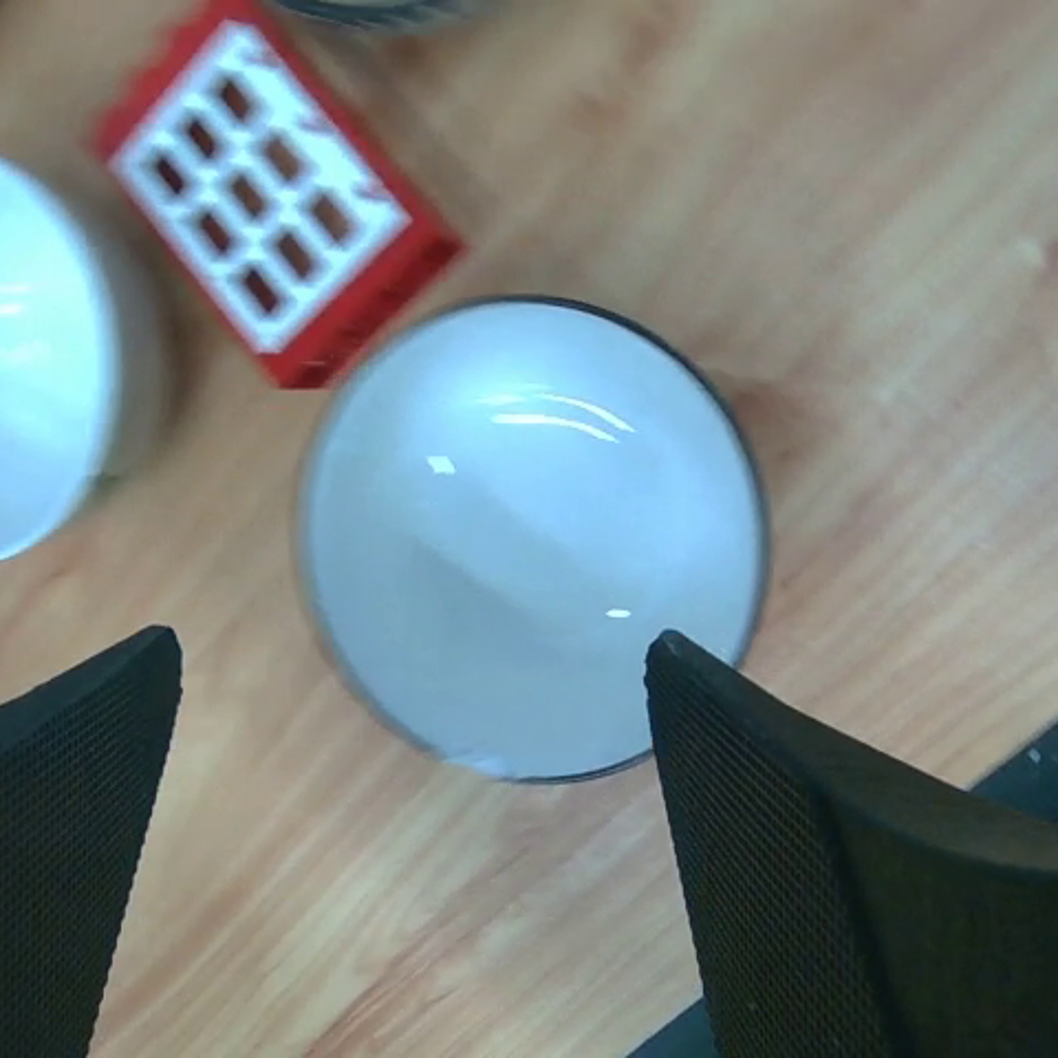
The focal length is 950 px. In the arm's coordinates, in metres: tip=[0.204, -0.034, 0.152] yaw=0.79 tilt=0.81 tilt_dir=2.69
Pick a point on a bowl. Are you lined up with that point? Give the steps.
Bowl: pixel (530, 523)
Where the gripper would land if lowered straight down: (571, 549)
Gap right in the image ≈ -0.012 m
Gap up in the image ≈ 0.006 m
Image right, in the arm's axes = (cos(yaw), sin(yaw)) = (cos(0.79), sin(0.79)) = (0.704, 0.710)
Image up, in the arm's axes = (-sin(yaw), cos(yaw)) = (-0.710, 0.704)
Move = gap right × image right + gap up × image up = -0.012 × (0.704, 0.710) + 0.006 × (-0.710, 0.704) = (-0.013, -0.004) m
New position = tip + move = (0.204, -0.034) + (-0.013, -0.004) = (0.191, -0.038) m
Distance to move = √((-0.013)² + (-0.004)²) = 0.014 m
Lined up (within 0.02 m)? 0.014 < 0.02, so yes
